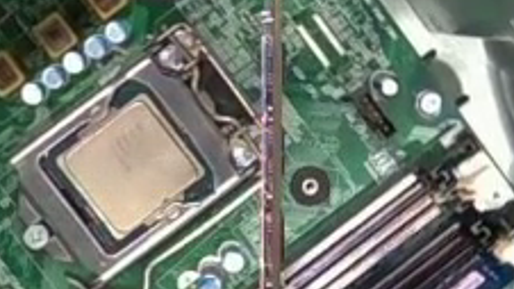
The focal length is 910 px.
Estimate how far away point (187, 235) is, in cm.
26.2
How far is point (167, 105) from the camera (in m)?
0.263
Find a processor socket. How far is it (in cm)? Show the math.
Location: (137, 164)
Endpoints: (52, 230), (234, 86)
Size in the image = sqrt((234 - 52)^2 + (230 - 86)^2) = 232 px
Real size: about 6.7 cm
Distance = focal length * real size / size in the image = 910 * 6.7 / 232 = 26.3 cm
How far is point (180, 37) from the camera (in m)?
0.263
